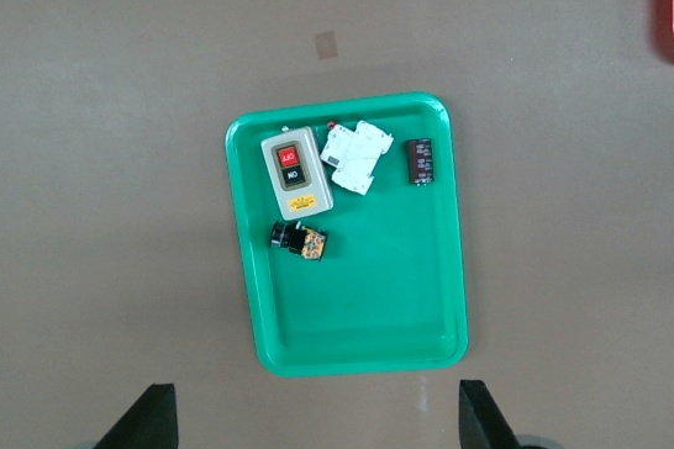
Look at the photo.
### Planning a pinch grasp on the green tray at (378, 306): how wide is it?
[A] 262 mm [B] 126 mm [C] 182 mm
A

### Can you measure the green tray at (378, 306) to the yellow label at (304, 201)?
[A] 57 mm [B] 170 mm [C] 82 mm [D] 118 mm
B

